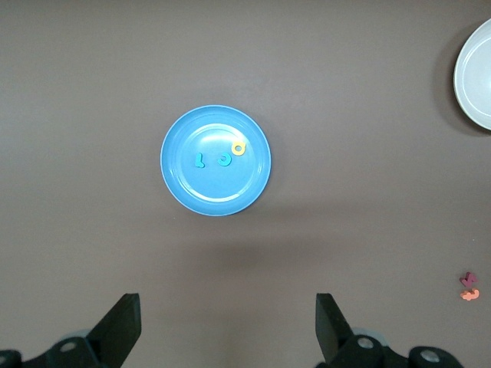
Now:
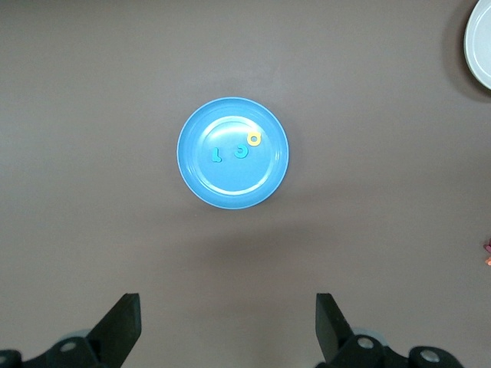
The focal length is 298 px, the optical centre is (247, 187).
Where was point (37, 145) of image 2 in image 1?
[26, 133]
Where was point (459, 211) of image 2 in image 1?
[437, 241]
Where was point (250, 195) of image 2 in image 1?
[230, 203]
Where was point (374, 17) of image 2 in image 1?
[368, 41]
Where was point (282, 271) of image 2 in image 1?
[255, 283]
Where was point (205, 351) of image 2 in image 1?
[171, 356]
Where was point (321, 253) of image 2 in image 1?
[296, 269]
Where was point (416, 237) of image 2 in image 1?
[393, 263]
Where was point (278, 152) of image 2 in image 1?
[260, 164]
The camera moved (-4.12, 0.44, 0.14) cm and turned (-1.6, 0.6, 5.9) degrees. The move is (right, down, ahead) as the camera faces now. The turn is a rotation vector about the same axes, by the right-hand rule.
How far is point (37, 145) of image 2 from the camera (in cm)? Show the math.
In image 1: (26, 133)
Lens distortion: small
Corrected for the turn = (26, 133) rotated by (1.6, -0.6, -5.9) degrees = (15, 147)
Disparity in x = 15 - 37 = -22 px
Pixels from centre = 15 - 247 = -232 px
Depth = (focal length * move right - pixels from centre * move ahead) / disparity = (298 * (-4.12) - (-232) * 0.14) / (-22) = (-1227.76 - (-32.48)) / (-22) = -1195.28 / (-22) = 54.3 cm
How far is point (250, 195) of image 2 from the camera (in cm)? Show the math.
In image 1: (230, 203)
Lens distortion: small
Corrected for the turn = (230, 203) rotated by (1.6, -0.6, -5.9) degrees = (228, 197)
Disparity in x = 228 - 250 = -22 px
Pixels from centre = 228 - 247 = -19 px
Depth = (focal length * move right - pixels from centre * move ahead) / disparity = (298 * (-4.12) - (-19) * 0.14) / (-22) = (-1227.76 - (-2.66)) / (-22) = -1225.1 / (-22) = 55.7 cm
